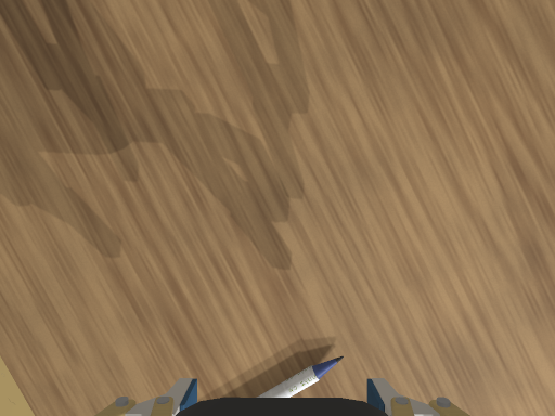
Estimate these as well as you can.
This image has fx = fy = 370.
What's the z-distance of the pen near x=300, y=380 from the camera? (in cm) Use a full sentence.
The depth of the pen near x=300, y=380 is 19 centimetres.
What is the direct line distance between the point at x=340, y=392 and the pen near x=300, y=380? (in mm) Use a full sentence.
The pen near x=300, y=380 lies at a distance from the point at x=340, y=392 of about 26 millimetres.
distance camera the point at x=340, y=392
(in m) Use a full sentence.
The z-distance from the camera to the point at x=340, y=392 is 0.20 metres.
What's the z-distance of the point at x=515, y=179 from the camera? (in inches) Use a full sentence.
The point at x=515, y=179 sits 7 inches from the camera.
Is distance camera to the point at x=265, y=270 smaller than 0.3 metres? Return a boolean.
true
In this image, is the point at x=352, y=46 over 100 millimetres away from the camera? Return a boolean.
true
